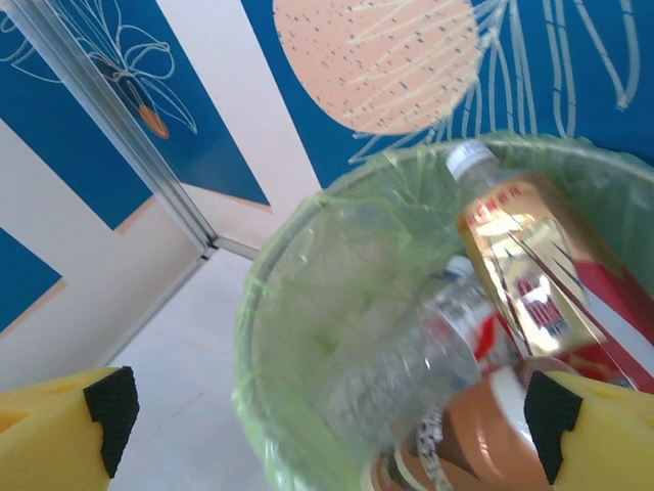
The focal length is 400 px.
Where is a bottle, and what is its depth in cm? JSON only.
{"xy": [573, 306], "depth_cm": 20.9}
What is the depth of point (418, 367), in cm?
25.9
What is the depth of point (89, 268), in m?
0.689
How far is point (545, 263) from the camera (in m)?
0.223
